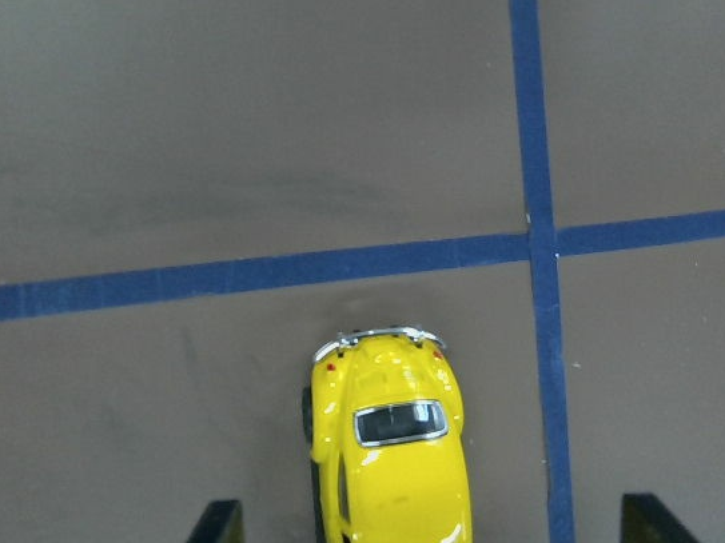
Estimate the distance between the camera and the point at x=433, y=240. Use millimetres. 202 mm
Estimate the distance between the camera and the point at x=597, y=83. Use millimetres. 210 mm
Estimate the distance between the camera and the point at x=19, y=302. Use millimetres. 179 mm
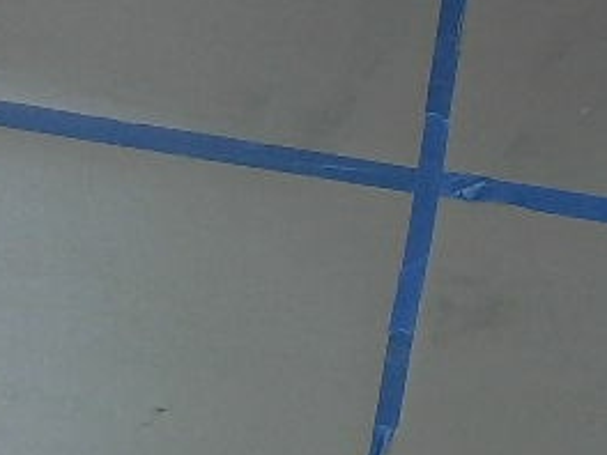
Estimate the distance between the camera and the point at x=385, y=274. Use millimetres. 433 mm
Estimate the distance between the camera and the point at x=327, y=203. Use millimetres. 433 mm
Estimate the distance between the camera and the point at x=79, y=384. Use millimetres. 448 mm
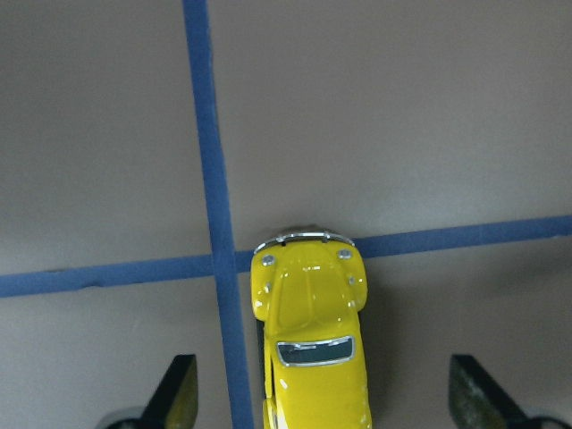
Estimate the distance between the camera and the point at x=323, y=205. Use millimetres. 177 mm
Estimate the distance between the camera and the point at x=412, y=131. Use millimetres. 175 mm
Estimate the distance between the camera and the point at x=112, y=259. Use millimetres. 179 mm
